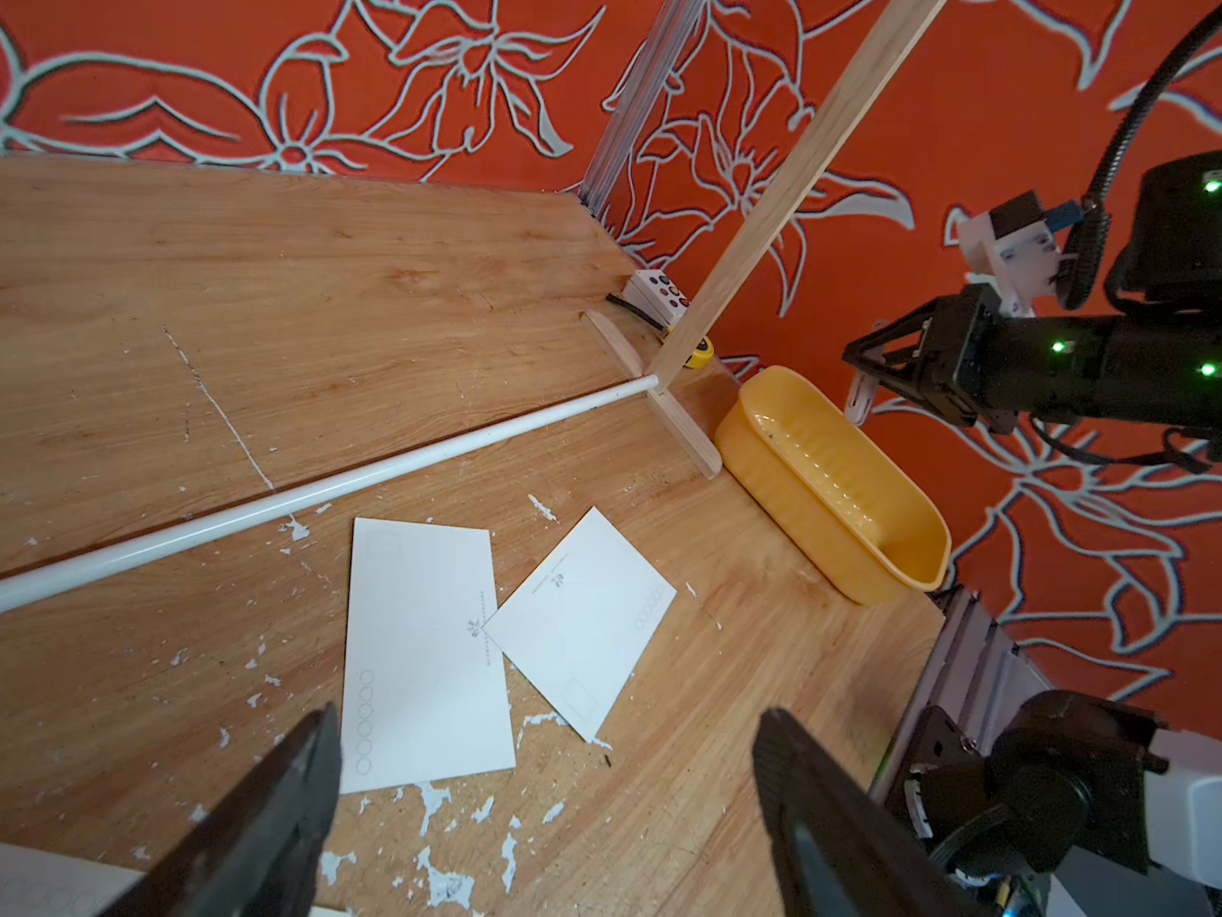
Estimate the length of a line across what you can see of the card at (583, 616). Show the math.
Real size ≈ 9.3 cm
Opposite edges: (534, 571), (634, 664)
Size in the image = sqrt((634 - 534)^2 + (664 - 571)^2) = 137 px
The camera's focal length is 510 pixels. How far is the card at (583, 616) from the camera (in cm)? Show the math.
Distance from the camera = focal length * real size / size in the image = 510 * 9.3 / 137 = 34.6 cm
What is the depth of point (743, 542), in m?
0.488
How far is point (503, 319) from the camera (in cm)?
53.6
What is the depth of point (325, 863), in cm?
23.5
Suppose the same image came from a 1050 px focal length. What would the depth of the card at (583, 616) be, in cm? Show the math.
Distance from the camera = focal length * real size / size in the image = 1050 * 9.3 / 137 = 71.3 cm
